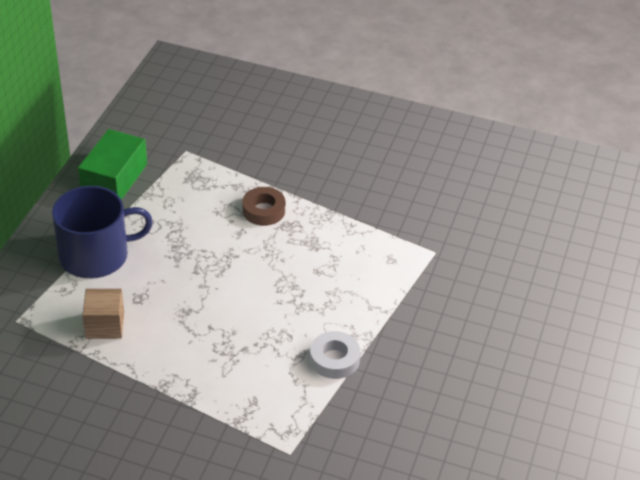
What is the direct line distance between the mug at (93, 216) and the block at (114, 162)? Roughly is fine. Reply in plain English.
My estimate is 0.1 metres.

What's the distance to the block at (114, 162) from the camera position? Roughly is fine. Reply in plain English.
1.8 metres from the camera.

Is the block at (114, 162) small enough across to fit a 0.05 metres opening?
No.

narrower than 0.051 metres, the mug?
No.

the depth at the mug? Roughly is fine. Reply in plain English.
The mug sits about 1.8 metres away.

